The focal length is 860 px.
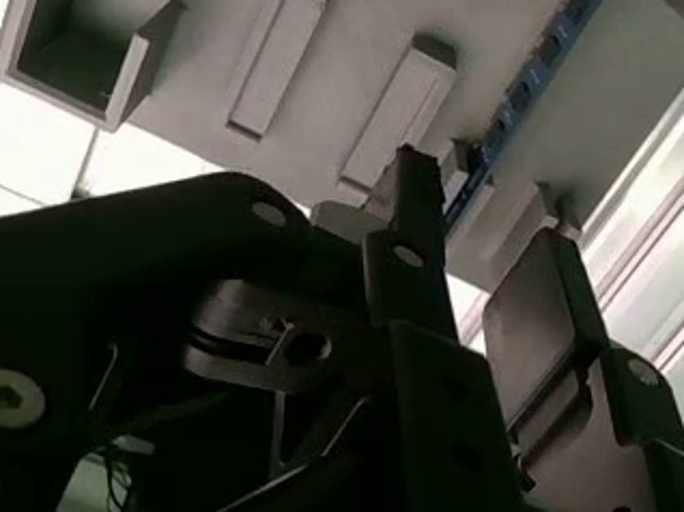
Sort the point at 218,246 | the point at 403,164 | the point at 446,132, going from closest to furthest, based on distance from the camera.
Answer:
the point at 218,246 < the point at 403,164 < the point at 446,132

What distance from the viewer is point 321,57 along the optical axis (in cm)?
29.1

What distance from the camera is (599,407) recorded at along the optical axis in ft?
0.383

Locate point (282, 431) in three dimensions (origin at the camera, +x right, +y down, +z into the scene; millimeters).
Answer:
(-7, 22, 109)

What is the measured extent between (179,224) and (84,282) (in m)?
0.018

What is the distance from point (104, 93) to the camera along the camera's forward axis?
0.909 ft

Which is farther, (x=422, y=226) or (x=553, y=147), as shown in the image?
(x=553, y=147)

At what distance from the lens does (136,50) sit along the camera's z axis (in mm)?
256

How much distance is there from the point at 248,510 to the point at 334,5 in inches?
9.09

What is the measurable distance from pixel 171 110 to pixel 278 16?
0.056 metres

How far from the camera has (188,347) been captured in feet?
0.356

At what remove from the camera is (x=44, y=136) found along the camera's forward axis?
0.324 metres

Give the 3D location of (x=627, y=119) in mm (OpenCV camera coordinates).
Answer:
(100, -48, 293)

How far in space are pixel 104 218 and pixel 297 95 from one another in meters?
0.205

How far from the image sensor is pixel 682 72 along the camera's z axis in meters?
0.283

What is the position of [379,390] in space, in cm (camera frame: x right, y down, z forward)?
(0.4, 1.5, 9.4)

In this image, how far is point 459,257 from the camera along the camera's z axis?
0.326m

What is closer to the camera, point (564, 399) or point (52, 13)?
point (564, 399)

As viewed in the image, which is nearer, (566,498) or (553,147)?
(566,498)

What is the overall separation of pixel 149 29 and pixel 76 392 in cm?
20.5

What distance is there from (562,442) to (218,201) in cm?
6.0

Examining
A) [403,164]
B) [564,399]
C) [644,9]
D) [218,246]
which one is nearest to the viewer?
[218,246]

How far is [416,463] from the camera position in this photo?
0.260 ft
